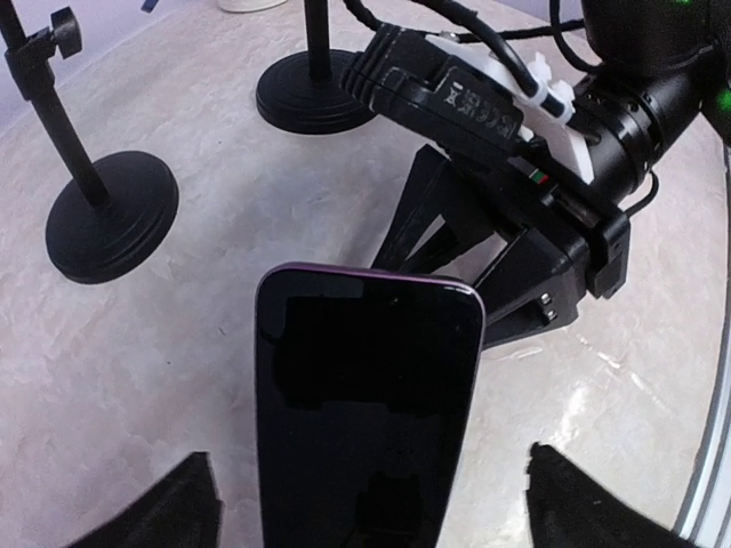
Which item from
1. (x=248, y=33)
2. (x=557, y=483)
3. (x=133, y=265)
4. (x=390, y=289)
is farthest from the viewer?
(x=248, y=33)

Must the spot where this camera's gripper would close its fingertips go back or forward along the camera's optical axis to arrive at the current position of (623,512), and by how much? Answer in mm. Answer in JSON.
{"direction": "back", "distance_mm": 37}

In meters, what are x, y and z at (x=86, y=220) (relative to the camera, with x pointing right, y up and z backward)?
(-0.195, 0.037, -0.232)

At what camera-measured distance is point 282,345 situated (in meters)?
0.122

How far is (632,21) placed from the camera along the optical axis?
11.5 centimetres

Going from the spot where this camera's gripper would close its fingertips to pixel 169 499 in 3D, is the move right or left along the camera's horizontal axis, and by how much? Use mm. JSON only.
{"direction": "left", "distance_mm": 43}

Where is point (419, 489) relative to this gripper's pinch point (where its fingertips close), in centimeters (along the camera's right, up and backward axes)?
(1.7, -2.5, -3.4)

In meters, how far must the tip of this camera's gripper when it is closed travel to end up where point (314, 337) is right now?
0.045

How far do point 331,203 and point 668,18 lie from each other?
0.727 ft

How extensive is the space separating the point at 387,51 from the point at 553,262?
0.278ft

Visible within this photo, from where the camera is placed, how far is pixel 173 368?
0.207 meters

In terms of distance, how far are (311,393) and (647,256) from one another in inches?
10.60

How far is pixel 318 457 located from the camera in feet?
0.418

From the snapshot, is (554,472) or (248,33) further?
(248,33)

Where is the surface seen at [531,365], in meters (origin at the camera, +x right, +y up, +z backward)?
(0.094, -0.052, -0.214)

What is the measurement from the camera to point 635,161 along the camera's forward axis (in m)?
0.143

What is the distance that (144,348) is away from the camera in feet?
0.693

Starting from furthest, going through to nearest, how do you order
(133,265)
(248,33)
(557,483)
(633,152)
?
(248,33), (133,265), (633,152), (557,483)

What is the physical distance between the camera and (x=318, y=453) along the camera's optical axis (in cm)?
12.7

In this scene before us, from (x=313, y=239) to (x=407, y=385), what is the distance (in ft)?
0.484

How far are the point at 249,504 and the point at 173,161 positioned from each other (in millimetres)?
249

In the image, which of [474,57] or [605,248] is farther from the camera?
[605,248]

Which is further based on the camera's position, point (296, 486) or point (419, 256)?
point (419, 256)

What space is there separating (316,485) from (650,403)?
0.209 m

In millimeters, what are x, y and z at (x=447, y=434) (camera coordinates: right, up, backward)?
(27, -53, -124)

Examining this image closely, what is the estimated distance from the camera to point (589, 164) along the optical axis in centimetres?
13.0

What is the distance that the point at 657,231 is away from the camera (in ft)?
0.878
